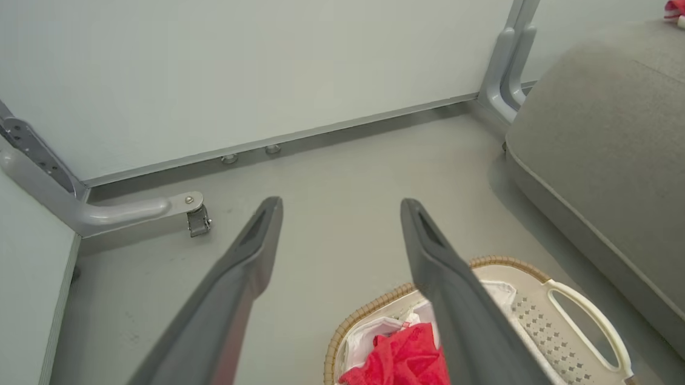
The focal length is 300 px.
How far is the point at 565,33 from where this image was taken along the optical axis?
69.1 centimetres

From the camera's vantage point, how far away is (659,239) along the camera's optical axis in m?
0.347

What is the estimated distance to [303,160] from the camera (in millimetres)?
669

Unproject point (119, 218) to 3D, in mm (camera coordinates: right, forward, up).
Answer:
(-350, 452, -41)

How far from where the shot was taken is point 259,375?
0.393 m

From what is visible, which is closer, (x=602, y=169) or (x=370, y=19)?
(x=602, y=169)

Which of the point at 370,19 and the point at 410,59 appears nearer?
the point at 370,19

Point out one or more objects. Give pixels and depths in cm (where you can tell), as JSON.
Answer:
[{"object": "crumpled red garment", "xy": [397, 376], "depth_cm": 29.2}, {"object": "grey seat", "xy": [624, 121], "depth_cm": 36.0}, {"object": "cream basket", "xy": [588, 321]}]

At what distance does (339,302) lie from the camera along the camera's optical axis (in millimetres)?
461

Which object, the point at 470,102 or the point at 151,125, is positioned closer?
the point at 151,125

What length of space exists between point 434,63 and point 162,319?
0.684 meters

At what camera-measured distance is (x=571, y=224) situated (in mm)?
467

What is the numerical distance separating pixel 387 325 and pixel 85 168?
564 millimetres

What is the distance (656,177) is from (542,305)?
0.198 metres

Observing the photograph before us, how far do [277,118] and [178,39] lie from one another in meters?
0.211

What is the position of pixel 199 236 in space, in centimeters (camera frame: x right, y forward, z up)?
(-25.7, 53.0, -8.1)

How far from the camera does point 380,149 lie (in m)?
0.697

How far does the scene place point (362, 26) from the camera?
1.695 ft
